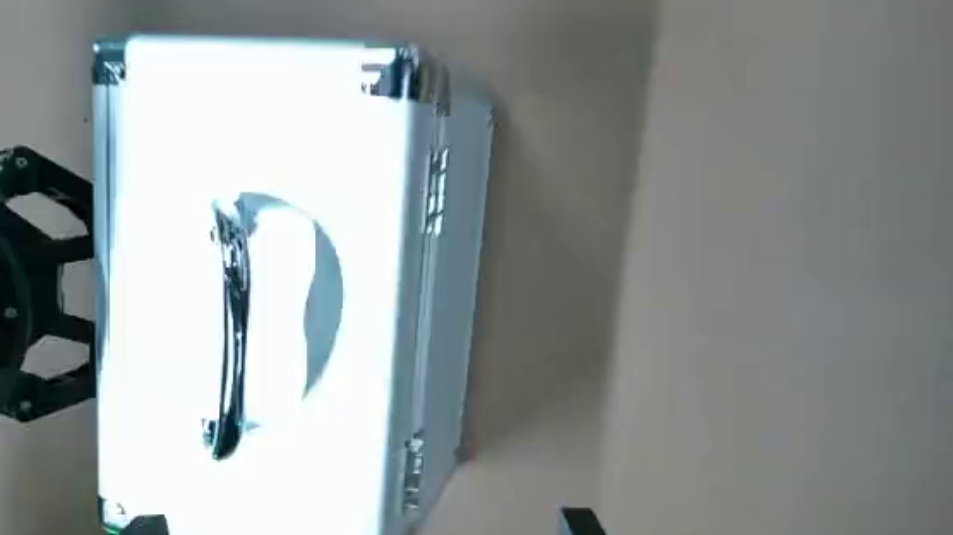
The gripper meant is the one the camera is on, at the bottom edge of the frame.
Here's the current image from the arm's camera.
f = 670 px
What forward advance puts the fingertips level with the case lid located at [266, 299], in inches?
5.3 inches
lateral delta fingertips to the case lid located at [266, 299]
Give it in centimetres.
5.2 centimetres left
